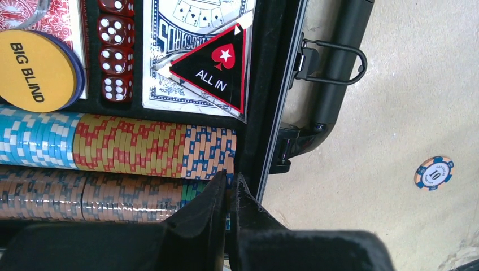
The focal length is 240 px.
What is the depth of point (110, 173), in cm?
18.2
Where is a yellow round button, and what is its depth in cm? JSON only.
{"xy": [37, 70], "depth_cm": 14.2}
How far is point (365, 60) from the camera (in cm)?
16.6
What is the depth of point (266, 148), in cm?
15.9
